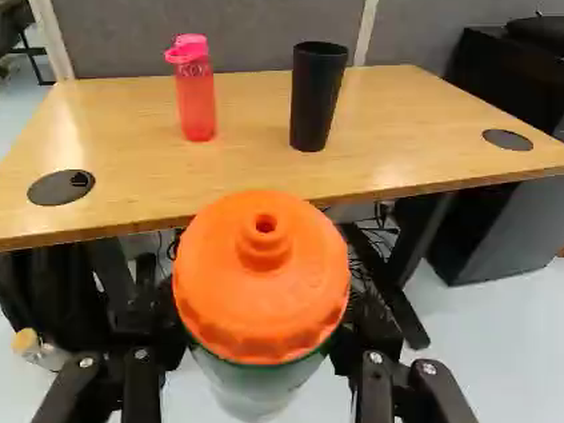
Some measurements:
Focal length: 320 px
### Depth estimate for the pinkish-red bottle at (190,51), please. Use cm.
About 50.6 centimetres.

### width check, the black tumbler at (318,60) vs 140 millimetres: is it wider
No.

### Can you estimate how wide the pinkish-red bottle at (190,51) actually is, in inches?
About 2.5 inches.

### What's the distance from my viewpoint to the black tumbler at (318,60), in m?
About 0.478 metres.

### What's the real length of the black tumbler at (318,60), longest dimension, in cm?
About 18.5 centimetres.

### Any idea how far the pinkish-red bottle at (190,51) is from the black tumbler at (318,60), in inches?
About 8.0 inches.

